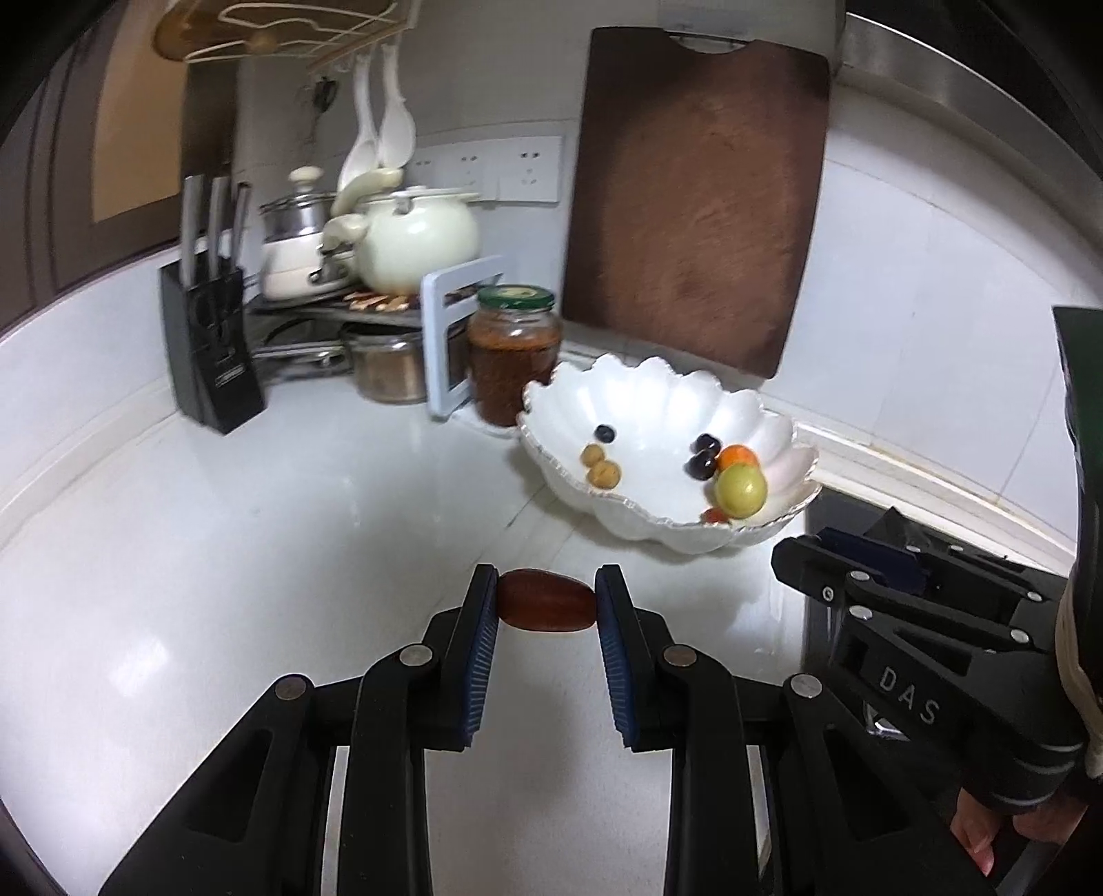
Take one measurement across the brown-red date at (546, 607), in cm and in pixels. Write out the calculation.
True size ≈ 1.8 cm
Endpoints: (545, 632), (548, 570)
Size in the image = √((548 - 545)² + (632 - 570)²) = 62 px
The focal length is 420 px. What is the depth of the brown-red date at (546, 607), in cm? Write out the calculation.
Distance = focal length × true size / size in the image = 420 × 1.8 / 62 = 12.2 cm
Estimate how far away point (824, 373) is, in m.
0.41
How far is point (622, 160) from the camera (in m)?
0.36
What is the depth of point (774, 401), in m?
0.46
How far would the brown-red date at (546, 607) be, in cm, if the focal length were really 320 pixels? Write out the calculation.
Distance = focal length × true size / size in the image = 320 × 1.8 / 62 = 9.3 cm
